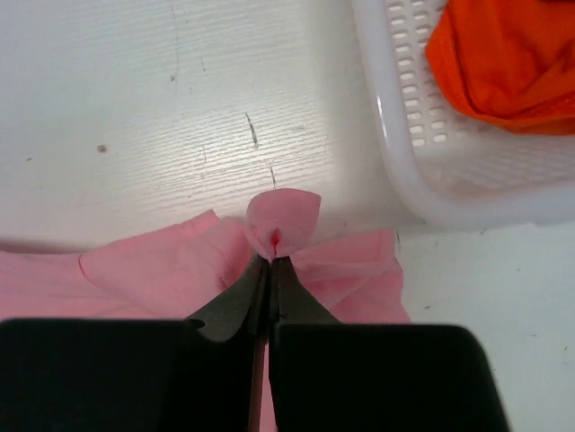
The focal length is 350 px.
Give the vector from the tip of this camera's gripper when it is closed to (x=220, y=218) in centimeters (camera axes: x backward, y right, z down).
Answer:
(-11.1, -4.3, -1.9)

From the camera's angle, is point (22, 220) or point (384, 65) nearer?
point (384, 65)

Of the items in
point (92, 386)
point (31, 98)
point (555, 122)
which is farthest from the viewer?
point (31, 98)

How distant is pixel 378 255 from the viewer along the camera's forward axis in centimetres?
24.6

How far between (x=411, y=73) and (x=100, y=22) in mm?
224

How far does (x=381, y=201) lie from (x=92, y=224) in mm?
216

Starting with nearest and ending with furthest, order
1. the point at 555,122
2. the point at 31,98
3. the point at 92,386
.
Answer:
the point at 92,386, the point at 555,122, the point at 31,98

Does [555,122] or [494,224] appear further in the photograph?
[555,122]

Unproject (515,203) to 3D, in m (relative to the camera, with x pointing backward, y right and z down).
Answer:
(-0.154, 0.101, -0.008)

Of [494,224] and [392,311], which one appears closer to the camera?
[494,224]

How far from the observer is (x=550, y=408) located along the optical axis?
0.891 ft

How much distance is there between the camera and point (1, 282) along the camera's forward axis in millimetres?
257

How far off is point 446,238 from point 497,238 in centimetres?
3.8

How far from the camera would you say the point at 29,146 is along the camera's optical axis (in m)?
0.256

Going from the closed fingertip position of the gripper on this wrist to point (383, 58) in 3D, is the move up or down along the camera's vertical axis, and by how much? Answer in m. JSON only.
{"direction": "up", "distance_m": 0.085}

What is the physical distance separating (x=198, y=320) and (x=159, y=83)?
0.225m

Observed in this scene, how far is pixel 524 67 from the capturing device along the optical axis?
0.225m

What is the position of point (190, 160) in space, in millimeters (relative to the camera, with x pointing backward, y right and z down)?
(-257, -71, -44)

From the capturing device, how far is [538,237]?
26.0cm

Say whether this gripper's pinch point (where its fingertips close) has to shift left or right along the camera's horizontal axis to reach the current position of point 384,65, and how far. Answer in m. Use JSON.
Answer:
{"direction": "right", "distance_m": 0.047}

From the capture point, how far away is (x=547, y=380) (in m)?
0.270

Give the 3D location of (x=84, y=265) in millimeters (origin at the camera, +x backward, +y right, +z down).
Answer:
(-250, -145, 31)

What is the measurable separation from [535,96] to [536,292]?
0.147 m

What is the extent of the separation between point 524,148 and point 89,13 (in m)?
0.319

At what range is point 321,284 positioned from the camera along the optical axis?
0.236 metres

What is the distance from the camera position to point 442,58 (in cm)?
23.3

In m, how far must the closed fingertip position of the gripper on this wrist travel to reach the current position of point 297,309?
0.064
